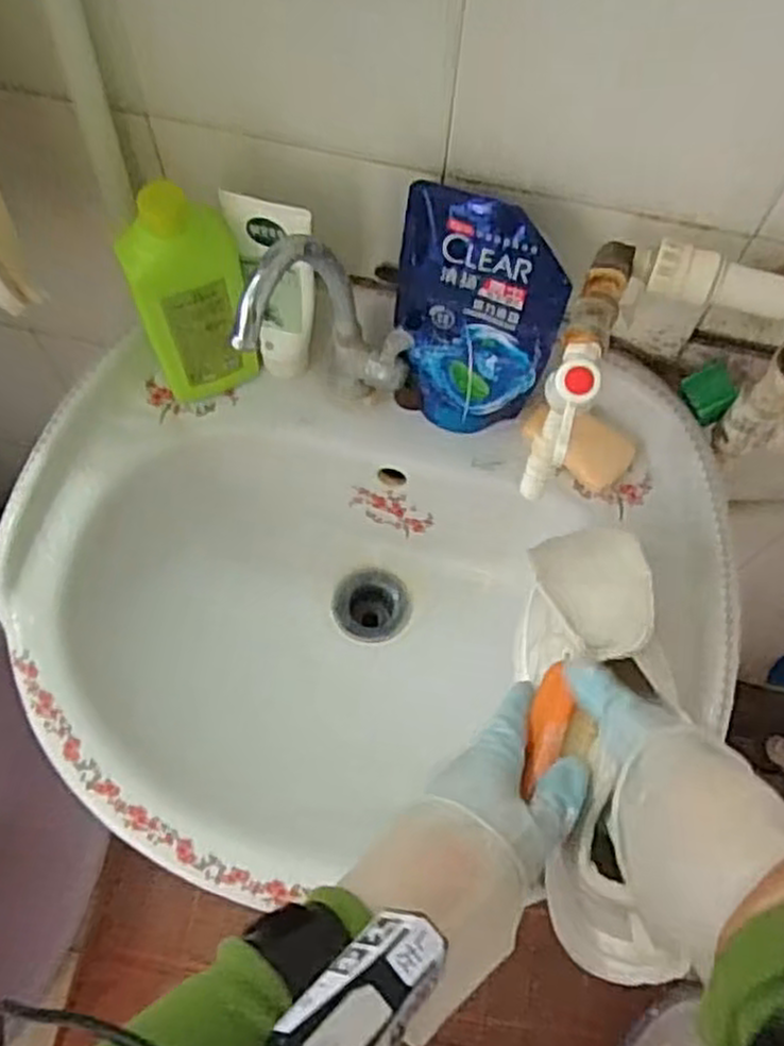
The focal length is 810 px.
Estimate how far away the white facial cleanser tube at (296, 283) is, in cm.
57.8
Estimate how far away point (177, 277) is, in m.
0.542
